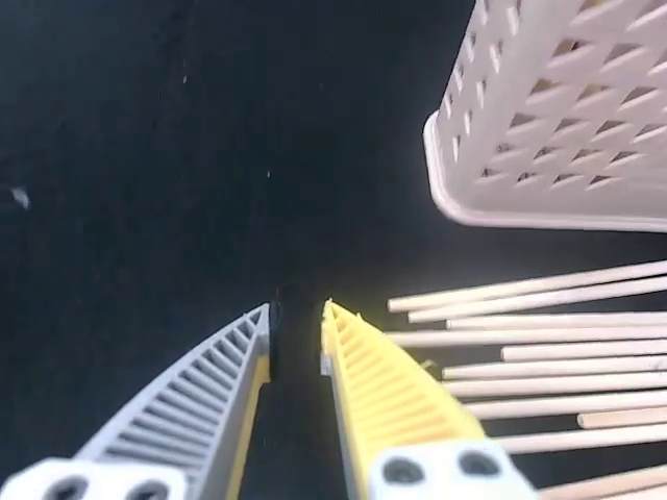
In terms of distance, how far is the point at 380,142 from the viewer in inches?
9.39

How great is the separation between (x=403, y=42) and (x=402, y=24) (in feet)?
0.057

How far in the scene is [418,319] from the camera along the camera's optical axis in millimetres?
193

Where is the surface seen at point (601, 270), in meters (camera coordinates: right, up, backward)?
(0.124, -0.012, -0.211)

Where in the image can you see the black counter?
[137,155]

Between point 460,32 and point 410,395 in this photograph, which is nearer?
point 410,395

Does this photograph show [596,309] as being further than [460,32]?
No

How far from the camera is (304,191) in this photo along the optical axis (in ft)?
0.725

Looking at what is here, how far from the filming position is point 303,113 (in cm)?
24.5

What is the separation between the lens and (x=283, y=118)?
24.3cm

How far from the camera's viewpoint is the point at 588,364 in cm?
19.0

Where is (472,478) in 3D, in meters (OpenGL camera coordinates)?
(0.022, -0.035, -0.070)

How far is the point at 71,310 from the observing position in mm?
186

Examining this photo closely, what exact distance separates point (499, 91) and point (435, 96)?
0.360ft

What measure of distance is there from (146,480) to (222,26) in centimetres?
26.9

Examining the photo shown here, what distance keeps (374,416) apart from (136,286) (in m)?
0.135

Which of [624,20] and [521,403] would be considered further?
[521,403]

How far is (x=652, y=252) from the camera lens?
21.6 cm
